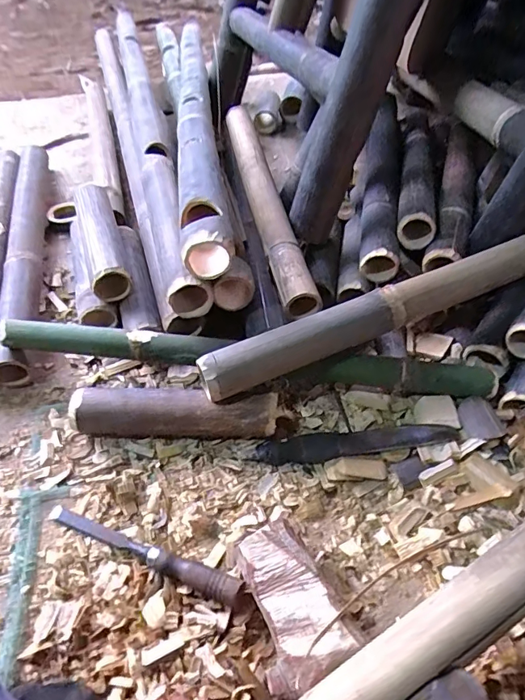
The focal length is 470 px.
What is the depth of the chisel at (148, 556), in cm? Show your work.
Opposite edges: (50, 512), (243, 597)
Real size ≈ 22.9 cm
Size in pixels = sqrt((243 - 50)^2 + (597 - 512)^2) = 211 px
Distance = focal length * real size / size in pixels = 470 * 22.9 / 211 = 51.0 cm
